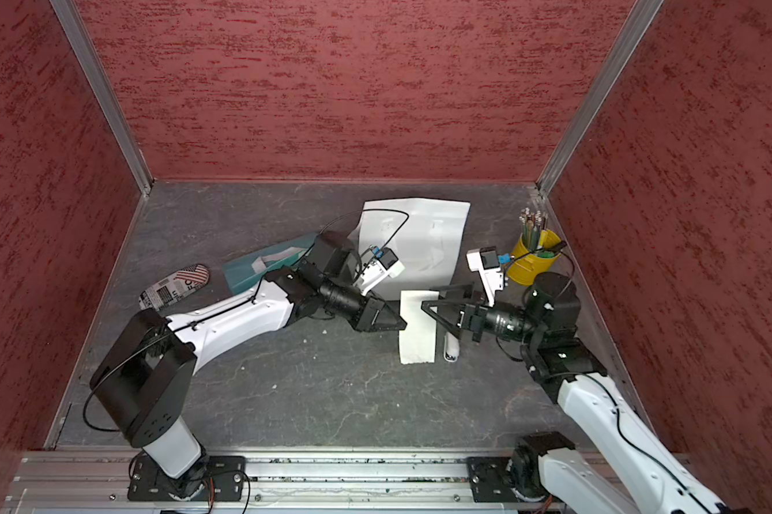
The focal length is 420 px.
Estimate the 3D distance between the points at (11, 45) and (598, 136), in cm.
127.3
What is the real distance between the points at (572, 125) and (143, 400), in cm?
113.8
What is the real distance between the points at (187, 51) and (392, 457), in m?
0.958
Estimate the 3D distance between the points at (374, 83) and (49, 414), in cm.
100.8
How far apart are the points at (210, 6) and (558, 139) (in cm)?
94.6
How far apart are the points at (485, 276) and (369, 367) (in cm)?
35.2
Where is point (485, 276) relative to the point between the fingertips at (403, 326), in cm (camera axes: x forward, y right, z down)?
-7.4, 11.9, -9.9
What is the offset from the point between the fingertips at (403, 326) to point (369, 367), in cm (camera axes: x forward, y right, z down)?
14.3, -4.7, 12.3
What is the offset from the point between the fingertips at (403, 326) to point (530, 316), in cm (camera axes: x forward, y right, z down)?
-11.0, 17.5, -4.2
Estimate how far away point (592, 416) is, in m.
0.525
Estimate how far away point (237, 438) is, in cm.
80.1
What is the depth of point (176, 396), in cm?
46.1
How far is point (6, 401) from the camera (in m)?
0.734
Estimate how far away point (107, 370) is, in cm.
47.4
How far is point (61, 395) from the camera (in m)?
0.890
